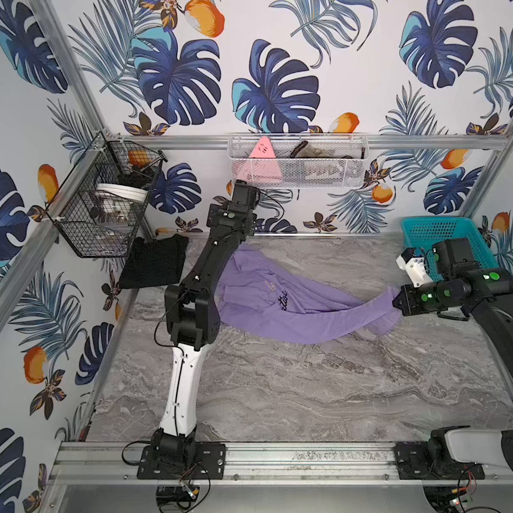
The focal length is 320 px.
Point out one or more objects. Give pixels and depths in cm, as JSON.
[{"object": "purple t-shirt", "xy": [265, 297], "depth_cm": 105.1}, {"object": "pink triangular item", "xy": [262, 165], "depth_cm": 88.3}, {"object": "black wire basket", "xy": [98, 212], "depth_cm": 94.5}, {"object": "white bowl in basket", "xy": [128, 194], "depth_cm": 81.4}, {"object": "aluminium frame bar", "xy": [305, 142], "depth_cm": 91.8}, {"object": "folded black t-shirt", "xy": [163, 256], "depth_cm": 113.9}]
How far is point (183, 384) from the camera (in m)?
0.646
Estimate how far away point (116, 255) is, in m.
0.797
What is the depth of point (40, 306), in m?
0.719
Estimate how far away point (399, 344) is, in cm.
95.9
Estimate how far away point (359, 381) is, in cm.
89.1
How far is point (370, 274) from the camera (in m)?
1.129
